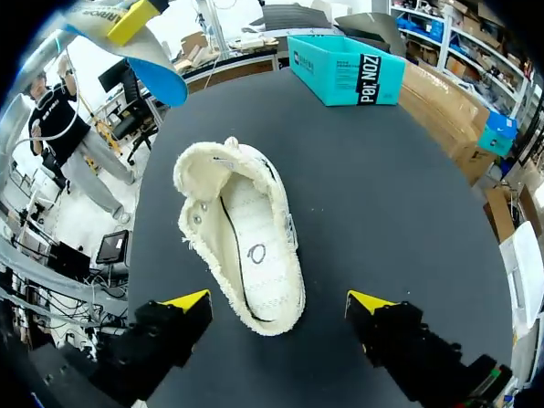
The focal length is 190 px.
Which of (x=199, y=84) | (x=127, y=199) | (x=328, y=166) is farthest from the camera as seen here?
(x=127, y=199)

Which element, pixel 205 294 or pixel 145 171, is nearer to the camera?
pixel 205 294

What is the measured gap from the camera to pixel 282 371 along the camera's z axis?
0.16m

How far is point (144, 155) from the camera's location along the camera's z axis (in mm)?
1818

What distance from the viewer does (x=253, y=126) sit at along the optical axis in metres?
0.39

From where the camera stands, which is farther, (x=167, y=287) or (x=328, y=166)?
(x=328, y=166)

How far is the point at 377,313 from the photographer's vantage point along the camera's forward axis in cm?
6.2

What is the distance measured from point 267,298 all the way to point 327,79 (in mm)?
432

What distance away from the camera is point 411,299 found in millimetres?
174

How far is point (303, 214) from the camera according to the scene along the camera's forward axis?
262 millimetres

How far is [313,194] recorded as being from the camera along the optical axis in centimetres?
27.7

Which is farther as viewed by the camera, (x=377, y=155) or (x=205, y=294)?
(x=377, y=155)

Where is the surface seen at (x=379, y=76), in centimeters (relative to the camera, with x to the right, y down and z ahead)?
(25.1, -31.4, 33.1)

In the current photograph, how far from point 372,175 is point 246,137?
25.0 cm

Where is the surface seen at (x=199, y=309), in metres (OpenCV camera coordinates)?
(-0.036, 0.051, 0.079)

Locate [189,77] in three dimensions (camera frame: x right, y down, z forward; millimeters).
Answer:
(-570, -891, 1027)

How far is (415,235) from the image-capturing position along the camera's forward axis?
0.716ft

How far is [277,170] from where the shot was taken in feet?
1.02

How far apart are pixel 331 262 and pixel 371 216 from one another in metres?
0.09

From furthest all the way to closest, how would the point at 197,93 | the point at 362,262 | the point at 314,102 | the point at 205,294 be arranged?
the point at 197,93
the point at 314,102
the point at 362,262
the point at 205,294

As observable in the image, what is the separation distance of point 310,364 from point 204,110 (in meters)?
0.61

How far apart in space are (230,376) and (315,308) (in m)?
0.14

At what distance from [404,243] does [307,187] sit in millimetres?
167
